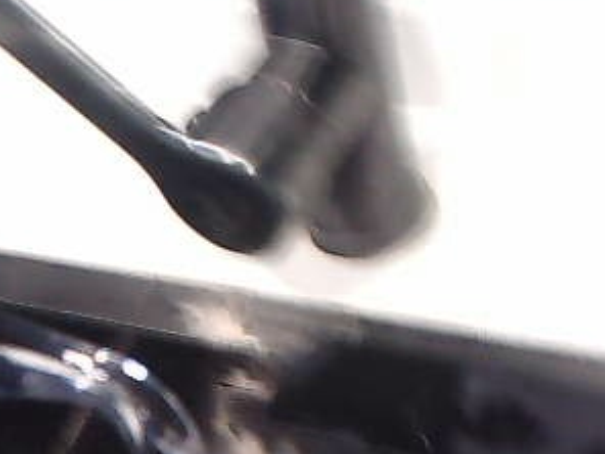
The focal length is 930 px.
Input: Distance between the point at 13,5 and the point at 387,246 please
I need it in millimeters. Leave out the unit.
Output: 153
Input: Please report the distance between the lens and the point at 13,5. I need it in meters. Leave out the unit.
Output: 0.240
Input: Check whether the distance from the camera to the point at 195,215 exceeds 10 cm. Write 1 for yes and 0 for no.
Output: 1
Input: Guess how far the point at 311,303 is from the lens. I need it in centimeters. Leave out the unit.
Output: 32.4
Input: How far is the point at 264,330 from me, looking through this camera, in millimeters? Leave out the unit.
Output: 316
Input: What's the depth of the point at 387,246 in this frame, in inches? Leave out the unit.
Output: 13.0
